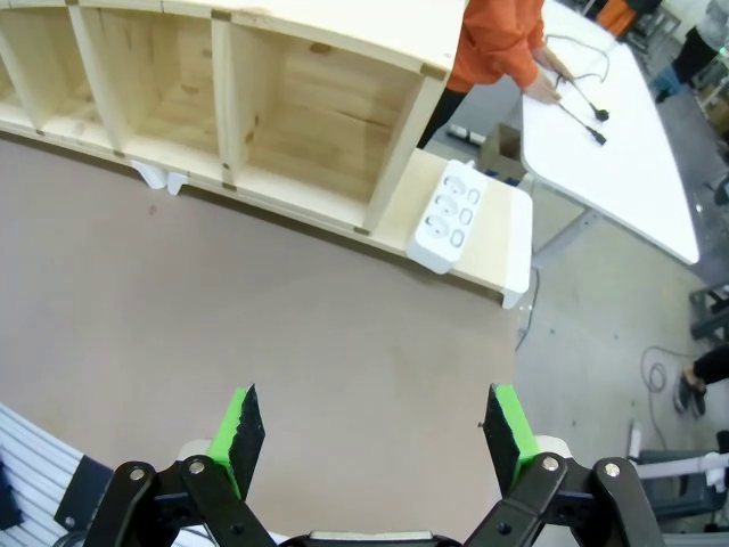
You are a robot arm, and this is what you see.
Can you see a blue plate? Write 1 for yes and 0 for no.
0
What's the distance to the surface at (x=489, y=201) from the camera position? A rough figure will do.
64cm
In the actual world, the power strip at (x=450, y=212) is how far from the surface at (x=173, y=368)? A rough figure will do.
43cm
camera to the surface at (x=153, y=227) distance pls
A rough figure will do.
55cm
